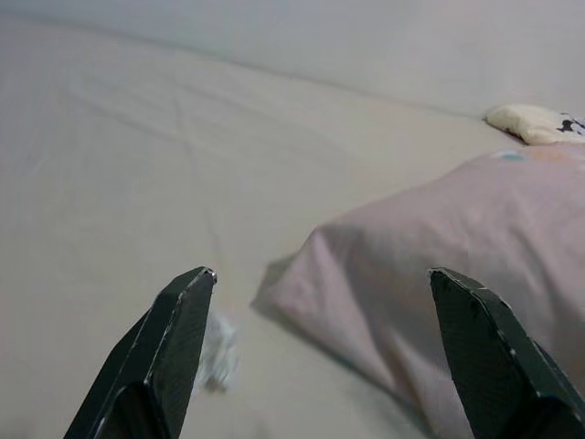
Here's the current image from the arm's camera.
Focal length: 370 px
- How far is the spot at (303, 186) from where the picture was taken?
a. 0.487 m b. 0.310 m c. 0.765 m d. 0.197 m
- a
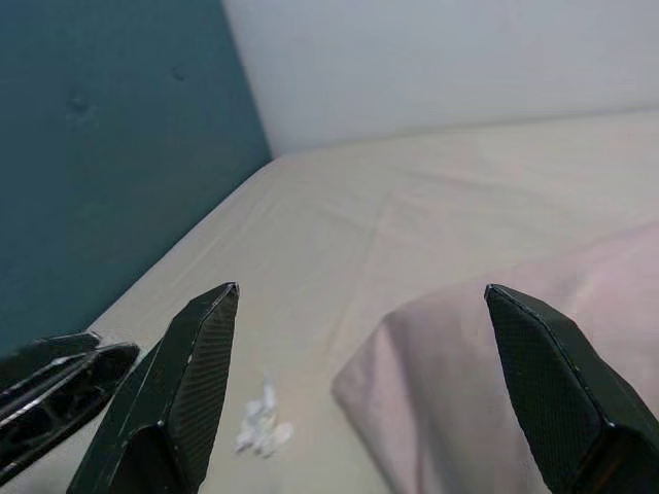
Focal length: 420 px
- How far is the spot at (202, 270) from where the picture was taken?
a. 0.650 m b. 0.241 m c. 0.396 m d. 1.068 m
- a
